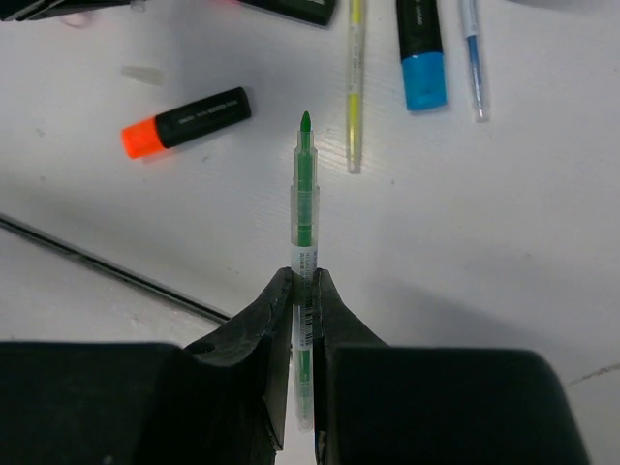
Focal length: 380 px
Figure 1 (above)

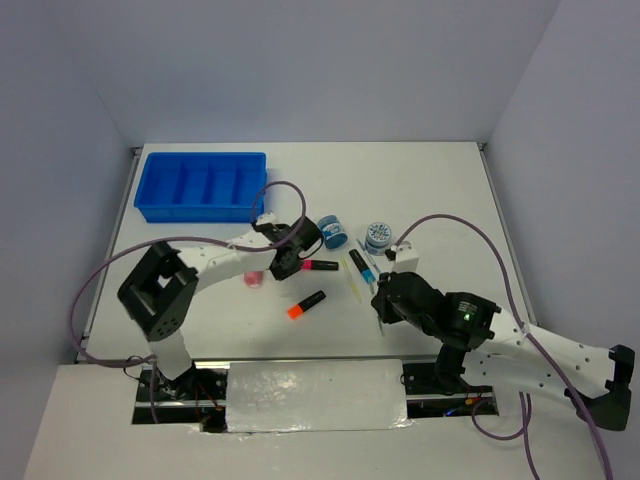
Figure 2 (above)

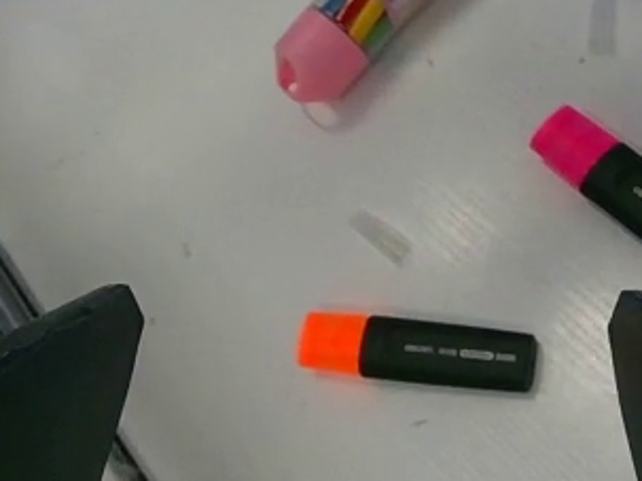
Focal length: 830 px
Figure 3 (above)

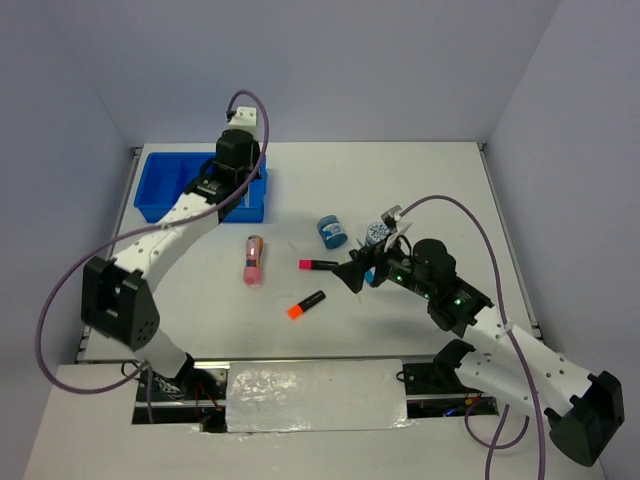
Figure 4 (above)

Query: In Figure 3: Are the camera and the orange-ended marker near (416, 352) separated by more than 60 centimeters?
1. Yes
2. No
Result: 2
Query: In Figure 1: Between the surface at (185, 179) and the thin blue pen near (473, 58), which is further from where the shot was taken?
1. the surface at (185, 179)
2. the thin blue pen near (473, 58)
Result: 1
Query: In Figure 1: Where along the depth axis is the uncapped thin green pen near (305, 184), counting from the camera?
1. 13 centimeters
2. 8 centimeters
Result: 1
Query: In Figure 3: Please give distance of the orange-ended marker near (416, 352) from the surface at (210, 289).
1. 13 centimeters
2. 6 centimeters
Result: 1
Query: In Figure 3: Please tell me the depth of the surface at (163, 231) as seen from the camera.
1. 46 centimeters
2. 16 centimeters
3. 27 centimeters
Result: 1
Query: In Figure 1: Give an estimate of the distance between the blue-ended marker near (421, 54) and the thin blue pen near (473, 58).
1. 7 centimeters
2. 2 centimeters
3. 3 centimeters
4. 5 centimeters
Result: 3
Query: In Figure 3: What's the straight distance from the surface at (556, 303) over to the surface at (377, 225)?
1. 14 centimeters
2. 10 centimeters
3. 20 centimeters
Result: 2
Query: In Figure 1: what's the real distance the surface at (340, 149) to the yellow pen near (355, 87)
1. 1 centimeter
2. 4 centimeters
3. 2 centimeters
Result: 2
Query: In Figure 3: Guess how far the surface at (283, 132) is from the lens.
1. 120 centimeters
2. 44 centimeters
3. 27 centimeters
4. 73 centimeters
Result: 2
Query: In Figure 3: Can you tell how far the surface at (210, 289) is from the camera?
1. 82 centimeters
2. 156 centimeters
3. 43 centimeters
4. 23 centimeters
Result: 3
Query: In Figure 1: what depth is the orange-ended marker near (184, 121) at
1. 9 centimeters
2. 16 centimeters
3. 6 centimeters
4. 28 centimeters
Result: 4
